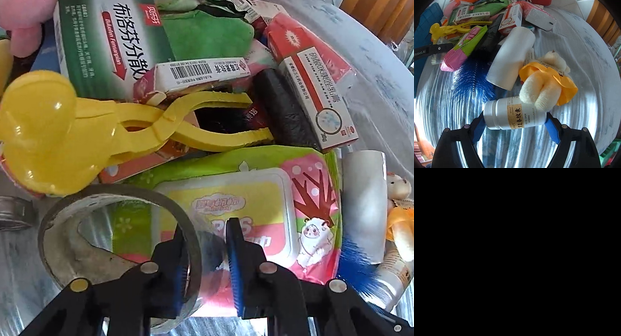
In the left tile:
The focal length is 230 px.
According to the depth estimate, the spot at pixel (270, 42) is 0.232 metres from the camera.
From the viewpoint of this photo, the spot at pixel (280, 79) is 0.214 metres away.
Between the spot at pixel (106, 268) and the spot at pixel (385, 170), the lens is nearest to the spot at pixel (106, 268).
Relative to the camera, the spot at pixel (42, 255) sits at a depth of 0.108 metres.
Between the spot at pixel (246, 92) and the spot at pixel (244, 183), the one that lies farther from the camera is the spot at pixel (246, 92).
